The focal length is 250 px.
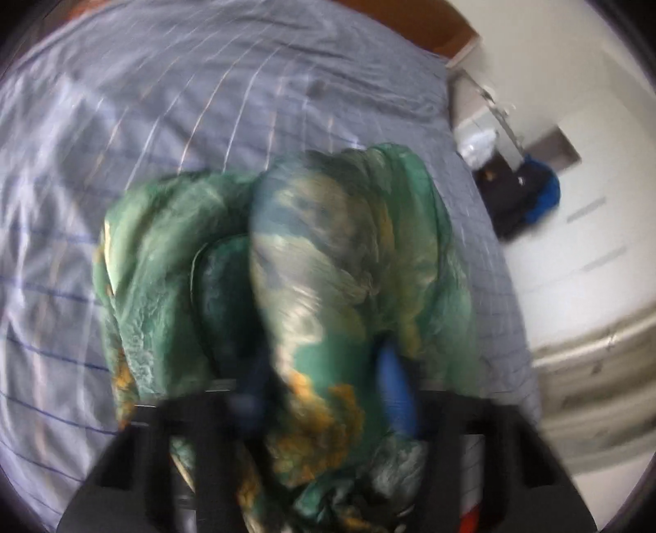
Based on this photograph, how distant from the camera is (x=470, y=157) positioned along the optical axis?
1.327 m

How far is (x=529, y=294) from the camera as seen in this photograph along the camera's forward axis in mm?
1612

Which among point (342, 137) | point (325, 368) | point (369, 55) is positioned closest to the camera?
point (325, 368)

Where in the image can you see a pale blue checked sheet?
[163,122]

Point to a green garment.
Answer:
[336, 254]

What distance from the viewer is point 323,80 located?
0.411 meters

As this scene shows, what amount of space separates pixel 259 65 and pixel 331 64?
25.1 centimetres

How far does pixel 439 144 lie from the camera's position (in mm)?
632

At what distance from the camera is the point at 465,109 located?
1200 millimetres

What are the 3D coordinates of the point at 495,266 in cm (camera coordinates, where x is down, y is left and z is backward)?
(-1.9, -43.4, -54.7)

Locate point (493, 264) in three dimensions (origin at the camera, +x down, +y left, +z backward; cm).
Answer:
(-2.3, -42.3, -54.1)

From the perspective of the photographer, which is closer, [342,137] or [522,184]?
[342,137]

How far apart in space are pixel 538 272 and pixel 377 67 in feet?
6.372

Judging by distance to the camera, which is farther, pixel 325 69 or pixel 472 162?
pixel 472 162

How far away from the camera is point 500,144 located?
1.548m

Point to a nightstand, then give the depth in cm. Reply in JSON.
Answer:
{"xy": [484, 122], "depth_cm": 136.1}

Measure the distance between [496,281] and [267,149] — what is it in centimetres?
58.3

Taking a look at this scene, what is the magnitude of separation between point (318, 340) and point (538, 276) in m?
2.291

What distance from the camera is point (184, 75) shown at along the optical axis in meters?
0.270

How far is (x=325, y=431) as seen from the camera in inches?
3.20
